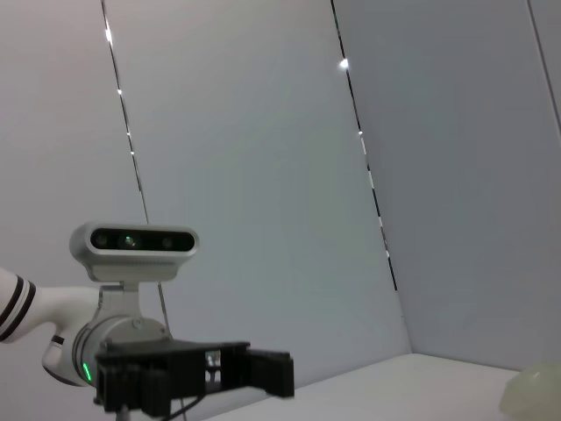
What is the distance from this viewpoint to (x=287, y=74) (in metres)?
0.939

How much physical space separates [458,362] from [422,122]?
0.372 m

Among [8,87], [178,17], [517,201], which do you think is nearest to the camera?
[517,201]

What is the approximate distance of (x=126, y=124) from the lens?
83.0cm

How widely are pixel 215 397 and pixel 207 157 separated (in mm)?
379

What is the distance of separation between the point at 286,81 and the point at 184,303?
0.420 meters

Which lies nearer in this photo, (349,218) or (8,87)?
(8,87)

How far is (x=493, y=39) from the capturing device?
66.5 cm

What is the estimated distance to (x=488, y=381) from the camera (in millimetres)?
703

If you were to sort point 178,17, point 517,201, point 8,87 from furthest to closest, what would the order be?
point 178,17 > point 8,87 > point 517,201

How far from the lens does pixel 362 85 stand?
0.952 metres

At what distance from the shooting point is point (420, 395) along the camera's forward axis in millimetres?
707

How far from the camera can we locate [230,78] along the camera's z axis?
900mm

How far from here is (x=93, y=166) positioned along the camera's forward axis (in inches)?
31.63

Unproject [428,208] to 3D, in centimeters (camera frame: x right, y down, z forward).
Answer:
(22.2, -0.5, 83.6)

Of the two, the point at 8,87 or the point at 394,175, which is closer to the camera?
the point at 8,87

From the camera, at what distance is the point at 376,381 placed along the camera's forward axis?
0.811m

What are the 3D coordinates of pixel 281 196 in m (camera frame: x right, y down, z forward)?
(-0.008, -0.027, 0.904)

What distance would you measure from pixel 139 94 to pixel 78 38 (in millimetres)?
121

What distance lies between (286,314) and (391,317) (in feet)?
0.649

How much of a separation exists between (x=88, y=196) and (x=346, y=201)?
1.411 feet

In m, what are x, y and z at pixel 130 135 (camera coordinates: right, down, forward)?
(-0.243, -0.119, 0.829)
